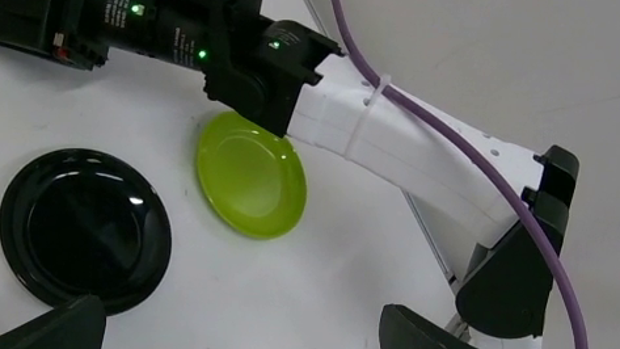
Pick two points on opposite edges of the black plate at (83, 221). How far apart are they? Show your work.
Physical span ≈ 14.6 cm
Edges: (0, 216), (170, 243)
Span in the image = √((170 − 0)² + (243 − 216)²) = 172 px
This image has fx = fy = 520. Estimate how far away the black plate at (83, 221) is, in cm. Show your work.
Depth = focal length × physical span ÷ span in the image = 520 × 14.6 ÷ 172 = 44.1 cm
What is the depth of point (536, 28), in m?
0.63
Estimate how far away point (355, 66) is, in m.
0.38
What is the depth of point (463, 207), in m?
0.36
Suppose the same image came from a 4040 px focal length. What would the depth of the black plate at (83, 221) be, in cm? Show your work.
Depth = focal length × physical span ÷ span in the image = 4040 × 14.6 ÷ 172 = 342.9 cm
